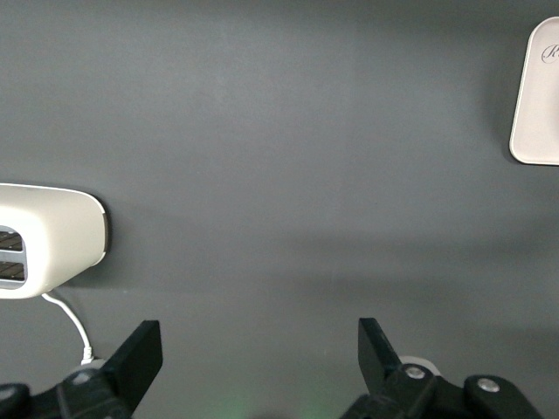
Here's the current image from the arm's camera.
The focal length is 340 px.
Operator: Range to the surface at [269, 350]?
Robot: Close to 640mm.
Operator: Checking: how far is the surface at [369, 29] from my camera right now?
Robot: Roughly 525mm.
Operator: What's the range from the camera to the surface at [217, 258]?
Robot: About 605mm from the camera.
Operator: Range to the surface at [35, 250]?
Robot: The camera is 439mm from the surface at [35, 250].
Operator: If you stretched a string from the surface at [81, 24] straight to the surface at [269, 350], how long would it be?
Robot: About 640mm, straight-line.
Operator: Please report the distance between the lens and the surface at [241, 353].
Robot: 643mm, roughly.
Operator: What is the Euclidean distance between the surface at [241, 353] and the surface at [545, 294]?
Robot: Estimated: 569mm.
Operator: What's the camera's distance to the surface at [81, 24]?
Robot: About 530mm from the camera.
